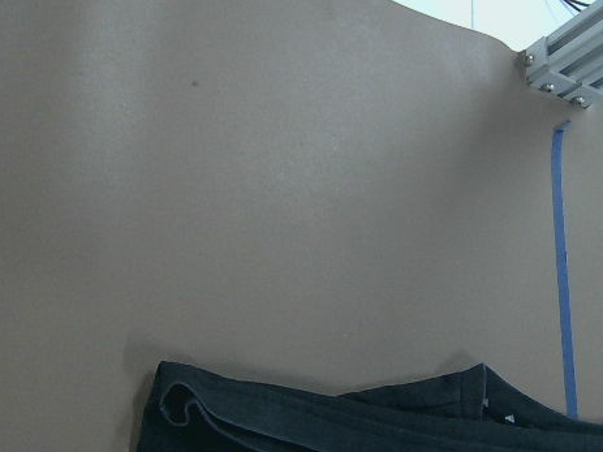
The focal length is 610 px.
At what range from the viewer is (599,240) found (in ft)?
1.478

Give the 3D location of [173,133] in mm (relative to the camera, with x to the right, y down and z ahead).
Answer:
(-69, -50, 334)

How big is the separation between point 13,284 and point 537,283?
32.1 cm

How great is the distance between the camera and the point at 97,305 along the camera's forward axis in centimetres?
29.2

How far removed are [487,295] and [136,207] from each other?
0.226 meters

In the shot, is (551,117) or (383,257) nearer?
(383,257)

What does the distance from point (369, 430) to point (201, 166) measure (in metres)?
0.168

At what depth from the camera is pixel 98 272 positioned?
0.297 m

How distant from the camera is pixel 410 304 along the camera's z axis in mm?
365

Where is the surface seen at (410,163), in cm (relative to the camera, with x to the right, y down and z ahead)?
(7.2, -4.1, 39.6)

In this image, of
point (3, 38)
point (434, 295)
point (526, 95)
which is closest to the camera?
point (3, 38)

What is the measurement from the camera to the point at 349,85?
15.54 inches

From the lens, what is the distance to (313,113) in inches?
14.79

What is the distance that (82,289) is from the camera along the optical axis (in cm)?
29.1

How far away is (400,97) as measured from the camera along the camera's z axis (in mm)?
410

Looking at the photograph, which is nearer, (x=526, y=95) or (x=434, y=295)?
(x=434, y=295)

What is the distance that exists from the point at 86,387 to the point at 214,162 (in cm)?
13.4

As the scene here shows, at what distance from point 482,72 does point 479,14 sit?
0.723 feet

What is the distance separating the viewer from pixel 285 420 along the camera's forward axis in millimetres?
305

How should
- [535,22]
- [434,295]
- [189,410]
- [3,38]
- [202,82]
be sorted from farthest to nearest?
1. [535,22]
2. [434,295]
3. [202,82]
4. [3,38]
5. [189,410]

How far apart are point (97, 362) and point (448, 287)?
8.34 inches

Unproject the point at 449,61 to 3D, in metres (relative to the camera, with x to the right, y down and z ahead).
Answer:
(0.108, -0.119, 0.438)

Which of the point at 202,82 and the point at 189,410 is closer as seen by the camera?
the point at 189,410
